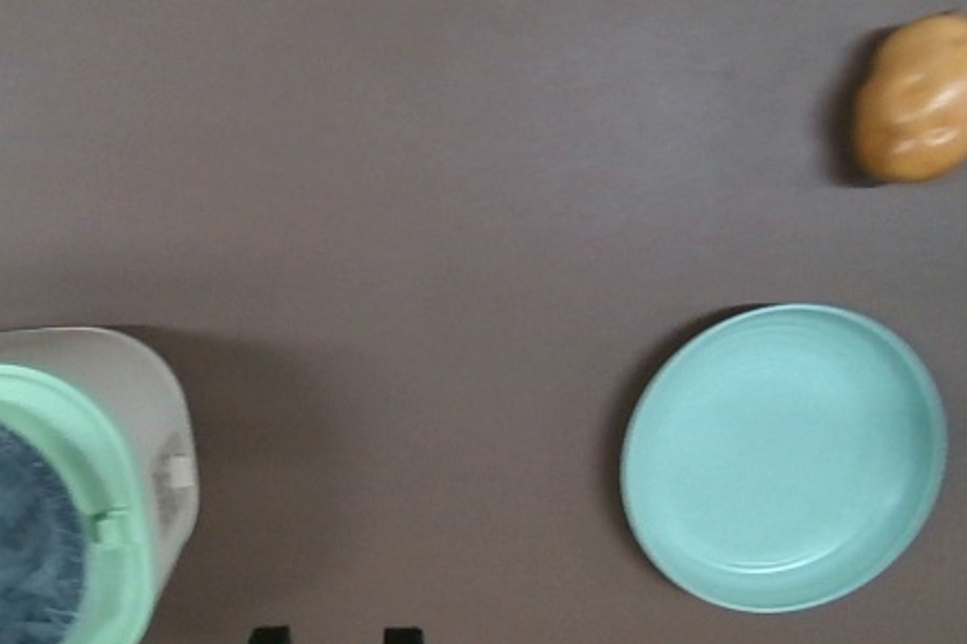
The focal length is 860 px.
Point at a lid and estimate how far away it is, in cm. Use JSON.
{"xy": [788, 443], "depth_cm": 53.3}
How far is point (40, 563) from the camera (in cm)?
36.2
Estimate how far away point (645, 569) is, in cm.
55.8
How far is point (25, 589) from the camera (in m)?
0.364
